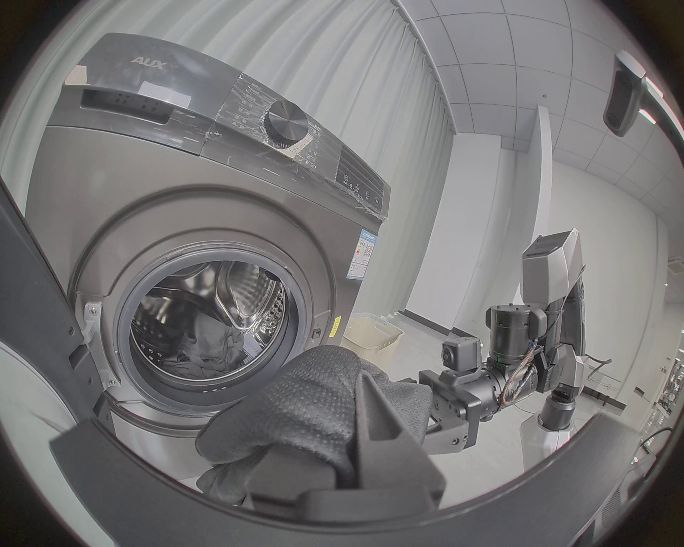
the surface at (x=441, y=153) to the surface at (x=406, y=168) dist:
1.11 m
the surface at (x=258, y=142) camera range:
0.18 m
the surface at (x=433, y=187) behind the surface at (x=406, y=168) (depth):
0.57 m
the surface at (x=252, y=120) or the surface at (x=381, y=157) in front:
the surface at (x=252, y=120)
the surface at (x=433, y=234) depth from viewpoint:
2.33 m
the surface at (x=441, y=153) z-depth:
1.94 m
